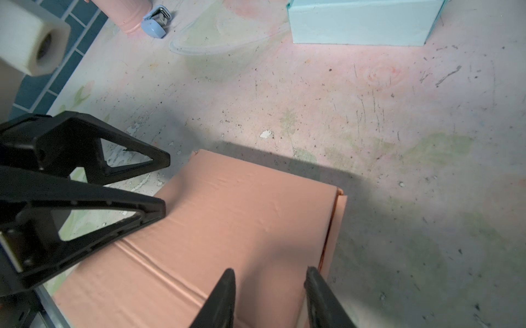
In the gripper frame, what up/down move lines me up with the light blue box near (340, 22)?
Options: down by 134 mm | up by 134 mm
up by 134 mm
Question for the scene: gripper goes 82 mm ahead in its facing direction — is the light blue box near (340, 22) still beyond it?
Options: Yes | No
Yes
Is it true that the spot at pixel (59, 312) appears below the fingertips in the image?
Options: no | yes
yes
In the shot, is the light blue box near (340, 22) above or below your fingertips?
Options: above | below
above
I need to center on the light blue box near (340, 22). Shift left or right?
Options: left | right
right
